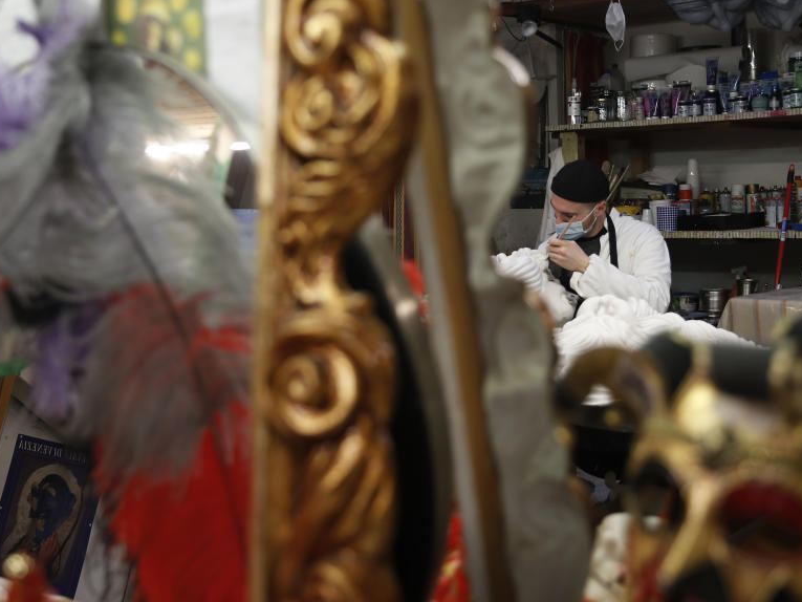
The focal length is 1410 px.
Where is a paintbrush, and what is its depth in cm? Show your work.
Location: (784, 224)
Edges: (776, 289), (793, 164)
Size in pixels = √((793 − 776)² + (289 − 164)²) = 126 px
Real size ≈ 42.1 cm
Distance = focal length × real size / size in pixels = 1410 × 42.1 / 126 = 471.1 cm
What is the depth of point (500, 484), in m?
1.867
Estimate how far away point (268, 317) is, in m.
1.823
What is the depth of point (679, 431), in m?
1.822
